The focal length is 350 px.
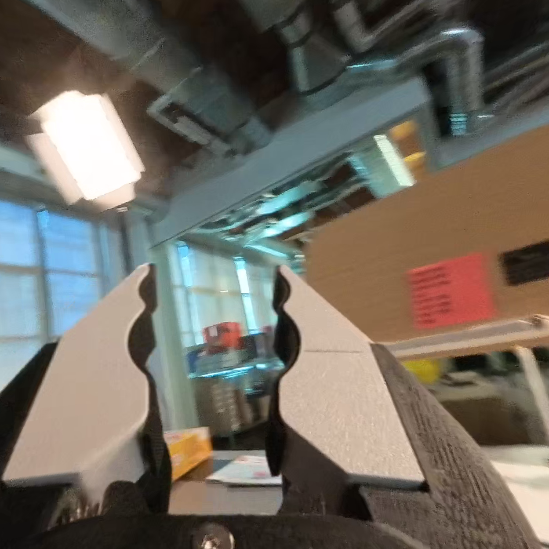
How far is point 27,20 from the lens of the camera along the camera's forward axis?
2292 millimetres

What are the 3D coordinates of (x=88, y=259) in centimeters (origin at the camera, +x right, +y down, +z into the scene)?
(-209.6, -15.7, 364.5)

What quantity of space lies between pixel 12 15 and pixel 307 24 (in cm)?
195.7

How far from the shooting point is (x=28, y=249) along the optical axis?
3.06 m

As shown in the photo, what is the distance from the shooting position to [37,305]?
116.91 inches

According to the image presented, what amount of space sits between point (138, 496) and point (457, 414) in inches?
116.88

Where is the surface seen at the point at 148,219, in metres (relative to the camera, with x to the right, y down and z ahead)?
(-1.533, -0.630, 4.042)

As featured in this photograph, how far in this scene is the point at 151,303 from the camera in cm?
12.0

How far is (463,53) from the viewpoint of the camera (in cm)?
271.8

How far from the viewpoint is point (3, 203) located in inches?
116.81

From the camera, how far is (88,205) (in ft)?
12.24

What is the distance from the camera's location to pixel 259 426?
4.53m

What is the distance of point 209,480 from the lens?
550 millimetres

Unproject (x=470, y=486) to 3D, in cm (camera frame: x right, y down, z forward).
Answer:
(3.2, 3.7, 6.5)
